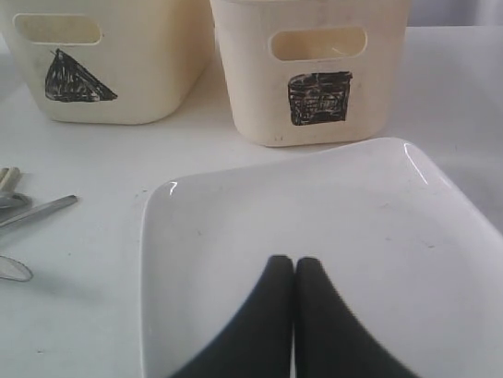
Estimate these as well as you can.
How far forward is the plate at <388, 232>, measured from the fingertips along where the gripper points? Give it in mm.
218mm
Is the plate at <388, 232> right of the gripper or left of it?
Right
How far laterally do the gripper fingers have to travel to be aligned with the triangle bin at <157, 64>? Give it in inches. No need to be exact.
5in left
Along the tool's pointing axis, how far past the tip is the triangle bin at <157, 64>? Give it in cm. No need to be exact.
38cm
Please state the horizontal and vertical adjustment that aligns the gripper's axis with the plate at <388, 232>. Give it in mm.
78mm right and 105mm down
